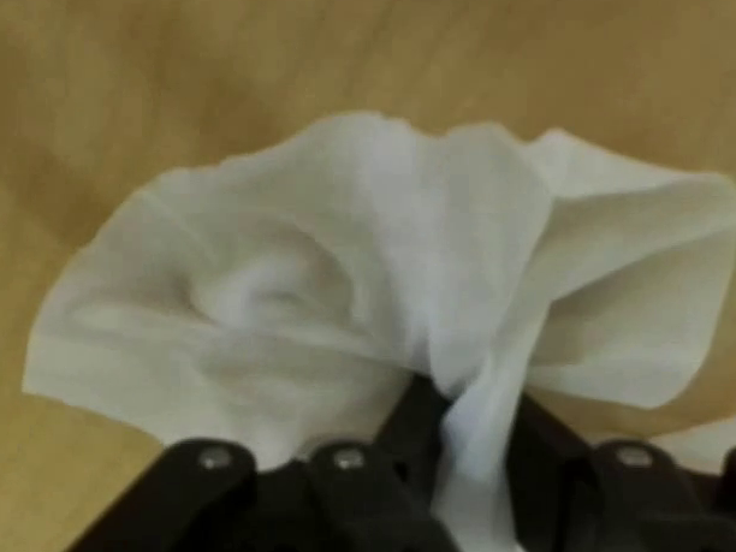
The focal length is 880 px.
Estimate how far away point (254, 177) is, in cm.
14.4
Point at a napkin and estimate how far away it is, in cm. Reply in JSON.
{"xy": [296, 277], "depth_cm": 15.0}
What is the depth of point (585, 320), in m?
0.157
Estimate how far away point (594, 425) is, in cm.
17.4
